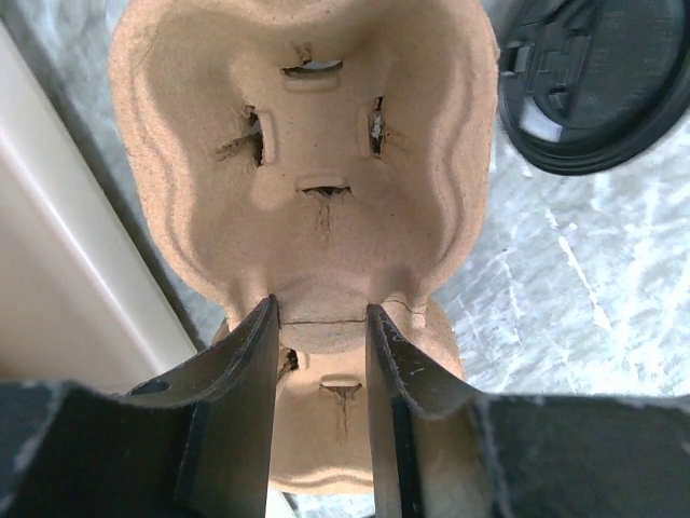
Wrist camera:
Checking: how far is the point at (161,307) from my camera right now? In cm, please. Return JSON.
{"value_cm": 23.1}

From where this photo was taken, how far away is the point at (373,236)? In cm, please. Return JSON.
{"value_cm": 14.8}

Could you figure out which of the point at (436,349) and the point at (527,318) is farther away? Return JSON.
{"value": "point at (527,318)"}

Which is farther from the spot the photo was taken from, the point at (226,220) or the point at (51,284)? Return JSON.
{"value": "point at (51,284)"}

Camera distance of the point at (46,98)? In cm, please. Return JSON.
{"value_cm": 17.4}

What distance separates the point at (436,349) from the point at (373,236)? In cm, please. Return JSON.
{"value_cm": 4.6}

